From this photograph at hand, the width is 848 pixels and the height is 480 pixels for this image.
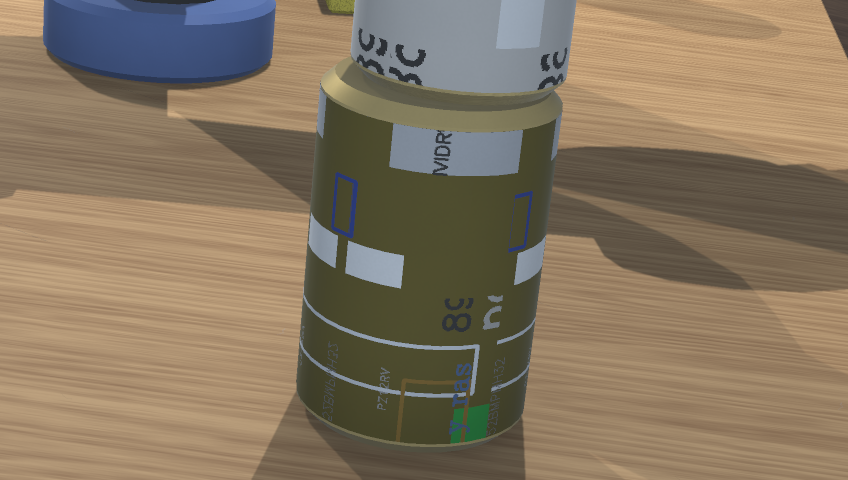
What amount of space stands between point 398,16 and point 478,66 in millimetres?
27

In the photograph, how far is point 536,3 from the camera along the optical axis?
1.723ft

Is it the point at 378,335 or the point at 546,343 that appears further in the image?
the point at 546,343

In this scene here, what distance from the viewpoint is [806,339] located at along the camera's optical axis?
68.1 centimetres

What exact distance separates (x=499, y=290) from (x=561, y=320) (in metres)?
0.129

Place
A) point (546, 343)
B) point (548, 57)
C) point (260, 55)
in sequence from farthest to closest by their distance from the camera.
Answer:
point (260, 55)
point (546, 343)
point (548, 57)

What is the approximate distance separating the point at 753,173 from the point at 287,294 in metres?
0.287

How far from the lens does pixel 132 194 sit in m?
0.756

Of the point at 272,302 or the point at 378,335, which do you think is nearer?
the point at 378,335

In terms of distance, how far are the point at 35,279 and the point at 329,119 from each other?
0.560ft

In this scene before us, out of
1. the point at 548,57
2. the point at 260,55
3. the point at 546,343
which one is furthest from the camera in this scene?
the point at 260,55

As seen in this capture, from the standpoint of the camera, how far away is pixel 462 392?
21.93 inches

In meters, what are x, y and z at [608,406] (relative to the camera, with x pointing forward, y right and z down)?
(0.610, 0.061, 0.055)

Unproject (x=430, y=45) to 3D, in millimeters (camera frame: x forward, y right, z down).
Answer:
(525, 2, -56)

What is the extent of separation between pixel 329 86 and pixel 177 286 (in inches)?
5.94

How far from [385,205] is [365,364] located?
0.052 metres

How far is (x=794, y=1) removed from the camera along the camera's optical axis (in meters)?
1.234

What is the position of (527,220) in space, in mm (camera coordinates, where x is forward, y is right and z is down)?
(548, 31, -6)

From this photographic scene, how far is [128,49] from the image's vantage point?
0.900 meters

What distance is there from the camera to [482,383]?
559mm

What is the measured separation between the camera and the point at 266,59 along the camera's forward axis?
94.7cm

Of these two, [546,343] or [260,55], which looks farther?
[260,55]

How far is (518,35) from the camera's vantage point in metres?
0.526
